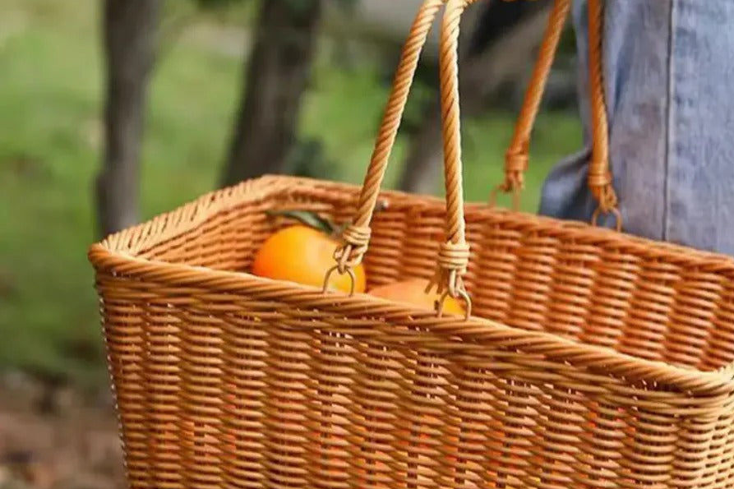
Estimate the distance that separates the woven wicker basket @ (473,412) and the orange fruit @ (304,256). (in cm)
About 27.7 centimetres apart.
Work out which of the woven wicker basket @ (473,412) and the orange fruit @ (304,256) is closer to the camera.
the woven wicker basket
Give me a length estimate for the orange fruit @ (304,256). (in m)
Probably 0.075 metres.
